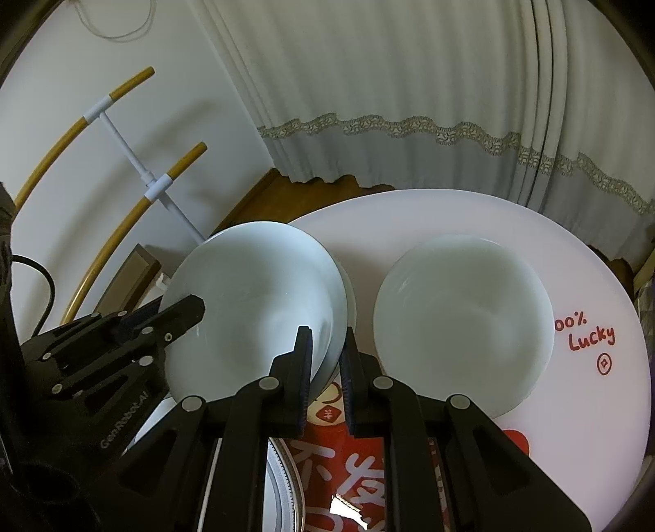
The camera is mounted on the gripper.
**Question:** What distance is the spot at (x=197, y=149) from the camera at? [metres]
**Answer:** 0.941

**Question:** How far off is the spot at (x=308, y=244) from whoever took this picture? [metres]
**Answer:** 0.140

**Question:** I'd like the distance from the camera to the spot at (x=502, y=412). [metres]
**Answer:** 0.095

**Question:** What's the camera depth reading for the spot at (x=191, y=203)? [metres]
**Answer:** 1.370

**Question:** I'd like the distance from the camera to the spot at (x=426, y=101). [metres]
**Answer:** 0.788

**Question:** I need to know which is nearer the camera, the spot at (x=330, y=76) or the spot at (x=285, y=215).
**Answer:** spot at (x=330, y=76)

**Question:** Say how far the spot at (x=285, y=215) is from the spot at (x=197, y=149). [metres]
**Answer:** 0.727

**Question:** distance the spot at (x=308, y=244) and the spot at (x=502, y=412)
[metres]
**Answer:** 0.148

